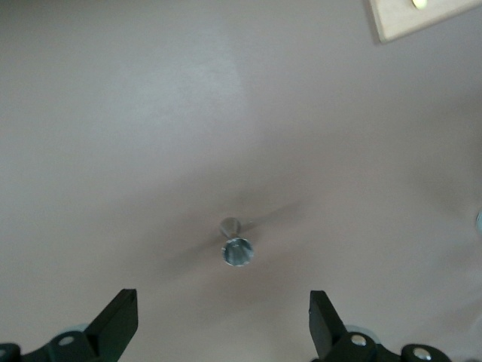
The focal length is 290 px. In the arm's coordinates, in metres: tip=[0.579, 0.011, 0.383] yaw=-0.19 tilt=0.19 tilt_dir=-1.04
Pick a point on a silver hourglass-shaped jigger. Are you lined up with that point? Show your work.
Silver hourglass-shaped jigger: pixel (230, 230)
Spot straight below the gripper: (211, 170)
Error right in the picture ≈ 0.032 m
Error up in the picture ≈ -0.119 m
Picture right, in the arm's axes = (cos(yaw), sin(yaw)) = (cos(-0.19), sin(-0.19)) = (0.982, -0.189)
Picture up, in the arm's axes = (-sin(yaw), cos(yaw)) = (0.189, 0.982)
Move = error right * picture right + error up * picture up = 0.032 * (0.982, -0.189) + (-0.119) * (0.189, 0.982) = (0.009, -0.123) m
Target = tip + move = (0.579, 0.011) + (0.009, -0.123) = (0.588, -0.112) m
Length of the move = sqrt(0.009^2 + (-0.123)^2) = 0.123 m
Lined up (within 0.02 m)? 0.123 >= 0.02, so no
